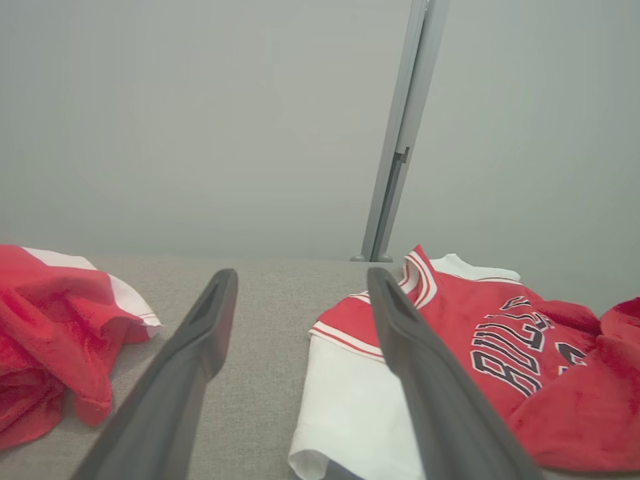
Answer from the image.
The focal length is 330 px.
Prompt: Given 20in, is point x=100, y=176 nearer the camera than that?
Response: Nope

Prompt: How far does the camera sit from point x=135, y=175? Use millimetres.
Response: 613mm

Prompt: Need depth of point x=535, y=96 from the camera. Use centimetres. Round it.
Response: 71cm

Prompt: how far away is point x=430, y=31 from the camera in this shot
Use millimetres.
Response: 632mm

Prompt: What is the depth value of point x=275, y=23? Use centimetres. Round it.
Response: 57cm

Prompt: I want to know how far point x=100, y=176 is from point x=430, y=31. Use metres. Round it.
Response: 0.68m

